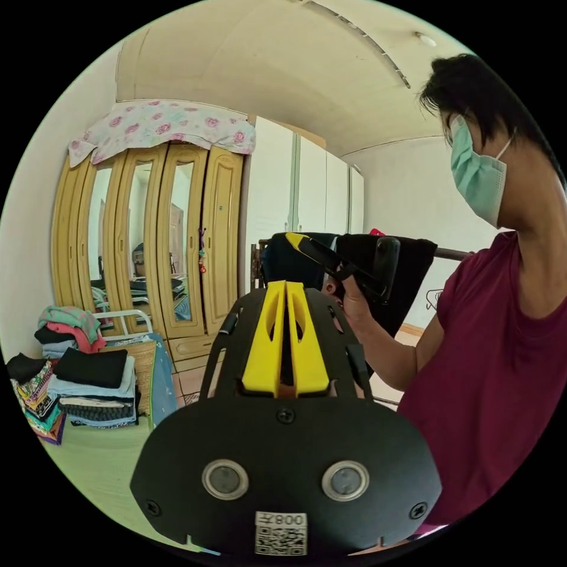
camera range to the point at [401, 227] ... 2.02 m.
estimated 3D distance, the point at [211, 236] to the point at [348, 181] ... 2.17 m.
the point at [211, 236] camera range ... 1.57 m.
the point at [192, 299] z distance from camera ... 1.62 m.
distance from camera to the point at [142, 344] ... 1.08 m.
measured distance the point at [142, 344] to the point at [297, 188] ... 2.31 m.
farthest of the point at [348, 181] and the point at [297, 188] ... The point at [348, 181].
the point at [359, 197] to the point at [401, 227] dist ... 0.84 m.
